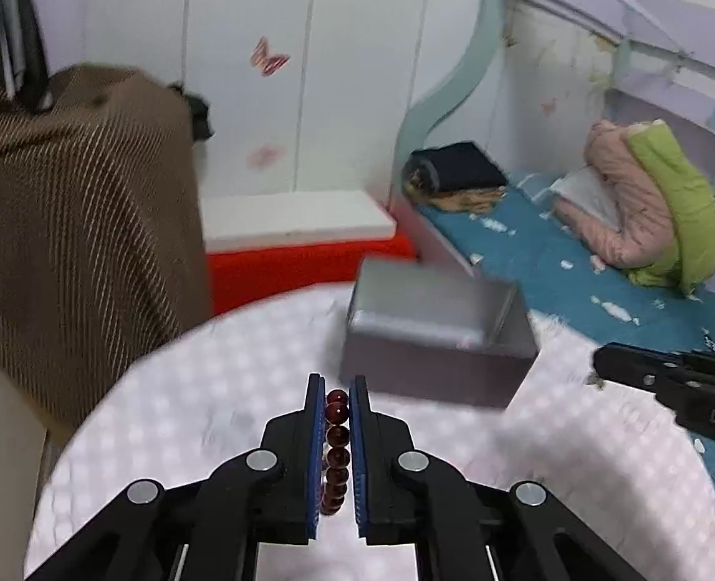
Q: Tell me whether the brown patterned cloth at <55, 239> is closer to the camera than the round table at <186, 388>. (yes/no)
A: No
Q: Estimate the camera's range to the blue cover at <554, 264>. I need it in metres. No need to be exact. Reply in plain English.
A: The estimated depth of the blue cover at <554, 264> from the camera is 1.08 m.
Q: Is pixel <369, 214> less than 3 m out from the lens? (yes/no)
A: Yes
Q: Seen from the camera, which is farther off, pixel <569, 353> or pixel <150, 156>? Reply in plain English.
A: Comparing how far pixel <569, 353> and pixel <150, 156> are from the camera, the farther is pixel <150, 156>.
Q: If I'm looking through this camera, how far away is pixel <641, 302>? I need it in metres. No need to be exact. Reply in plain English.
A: In camera coordinates, pixel <641, 302> has a depth of 0.99 m.
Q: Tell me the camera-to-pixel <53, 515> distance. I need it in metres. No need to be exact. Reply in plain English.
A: Relative to the camera, pixel <53, 515> sits at a depth of 0.16 m.
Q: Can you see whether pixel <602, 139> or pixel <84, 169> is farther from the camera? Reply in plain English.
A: Depth comparison of pixel <602, 139> and pixel <84, 169>: the farther is pixel <602, 139>.
